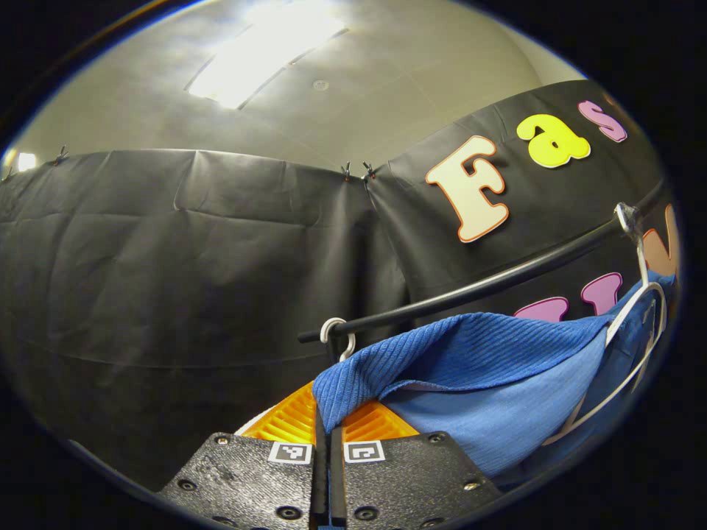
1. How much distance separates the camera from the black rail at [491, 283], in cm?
18.4 centimeters
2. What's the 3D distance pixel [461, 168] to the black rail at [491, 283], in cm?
60.4 centimeters
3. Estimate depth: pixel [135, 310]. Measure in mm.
286 millimeters
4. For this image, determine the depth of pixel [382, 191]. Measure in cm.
90.1 centimeters
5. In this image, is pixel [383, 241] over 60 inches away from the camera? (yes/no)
no
